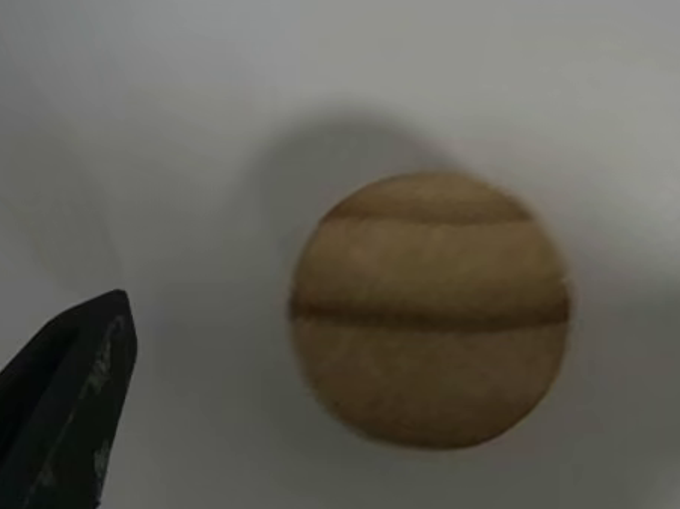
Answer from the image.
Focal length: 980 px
Input: Answer this for the image: the spot at pixel 368,413 closer to the camera than the spot at pixel 134,437?
Output: Yes.
Input: Distance, the spot at pixel 258,211 to the spot at pixel 653,384?
Output: 6.0 centimetres.
Input: The spot at pixel 205,67 is how far from the spot at pixel 516,82?
Output: 4.2 centimetres.
Input: Need depth of the spot at pixel 516,82 from the camera.
Output: 13.1 centimetres.
Input: i need the depth for the spot at pixel 258,211
Output: 13.6 centimetres.
Input: If I'm looking through this camera, how far away is the spot at pixel 653,384?
Output: 13.2 centimetres.
